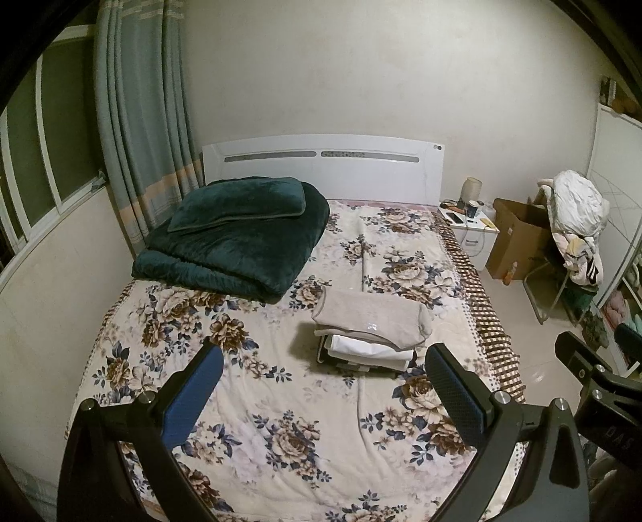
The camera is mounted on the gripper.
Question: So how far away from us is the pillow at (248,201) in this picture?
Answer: 45.5 in.

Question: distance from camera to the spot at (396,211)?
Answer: 64.7 in.

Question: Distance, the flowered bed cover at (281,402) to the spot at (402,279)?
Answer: 29.3 in.

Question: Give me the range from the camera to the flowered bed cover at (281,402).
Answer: 24.8 in.

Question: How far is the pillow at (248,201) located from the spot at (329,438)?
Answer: 42.2 in.

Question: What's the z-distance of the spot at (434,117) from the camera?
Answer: 53.2 in.

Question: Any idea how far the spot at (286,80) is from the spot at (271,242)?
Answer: 48.7 in.

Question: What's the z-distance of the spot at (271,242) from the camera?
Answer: 40.3 in.

